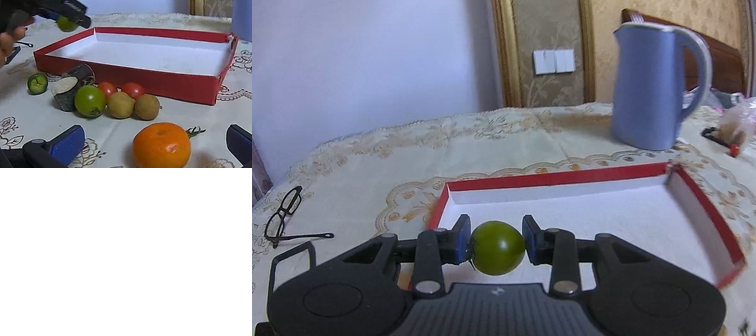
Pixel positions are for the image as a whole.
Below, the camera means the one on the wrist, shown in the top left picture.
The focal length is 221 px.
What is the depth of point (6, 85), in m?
0.310
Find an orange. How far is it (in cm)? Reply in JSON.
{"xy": [161, 149], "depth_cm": 14.6}
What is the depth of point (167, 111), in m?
0.237
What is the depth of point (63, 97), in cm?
22.9
